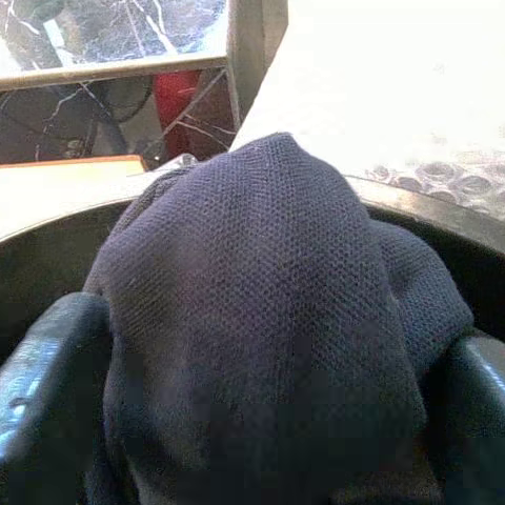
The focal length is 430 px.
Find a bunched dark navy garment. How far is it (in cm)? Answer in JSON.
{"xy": [264, 315], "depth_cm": 7.0}
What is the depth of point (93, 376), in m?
0.081
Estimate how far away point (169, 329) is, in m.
0.080
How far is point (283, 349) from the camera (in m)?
0.070
